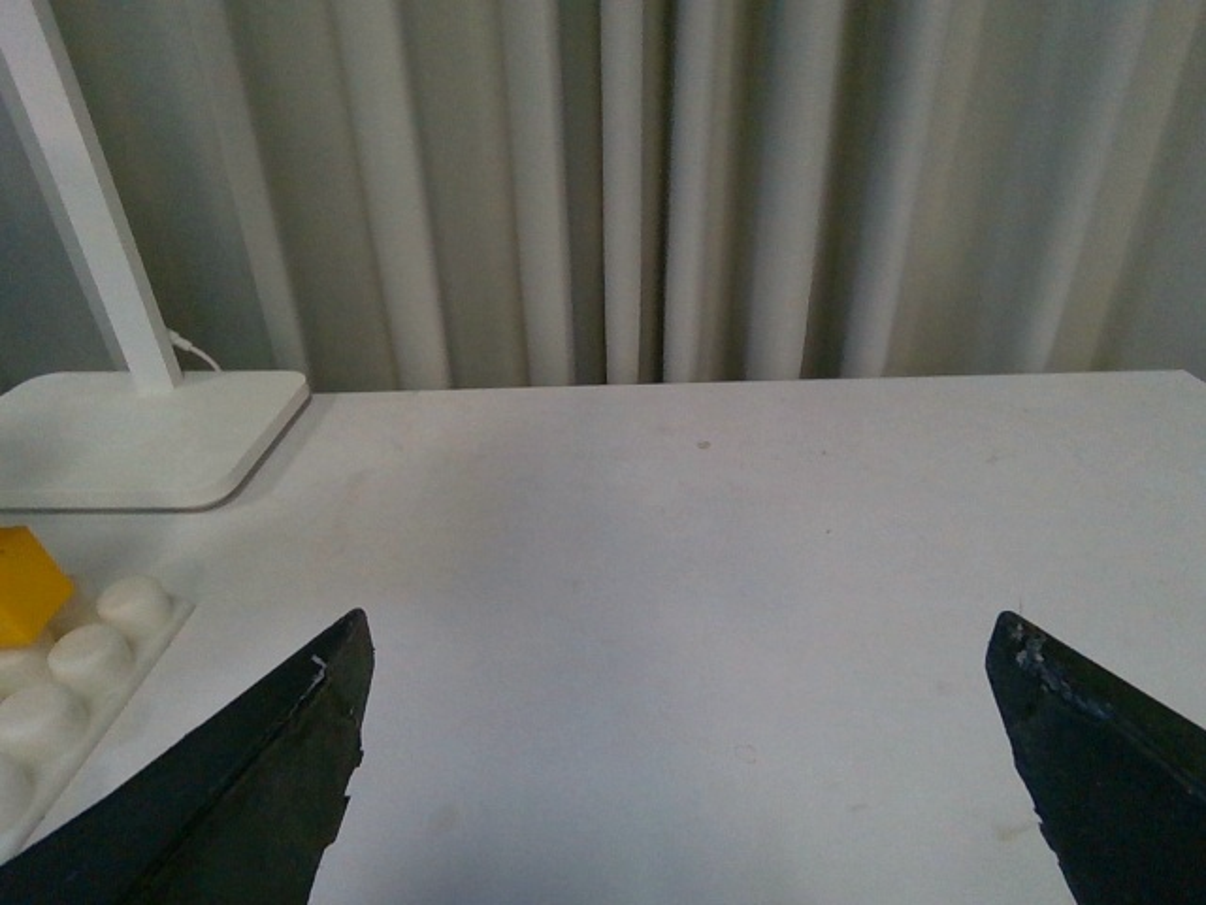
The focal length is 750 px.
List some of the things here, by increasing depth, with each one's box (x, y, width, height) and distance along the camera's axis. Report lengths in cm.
- white egg tray: [0, 577, 192, 287], 28.9 cm
- yellow block: [0, 526, 73, 121], 29.6 cm
- white lamp: [0, 0, 309, 509], 47.1 cm

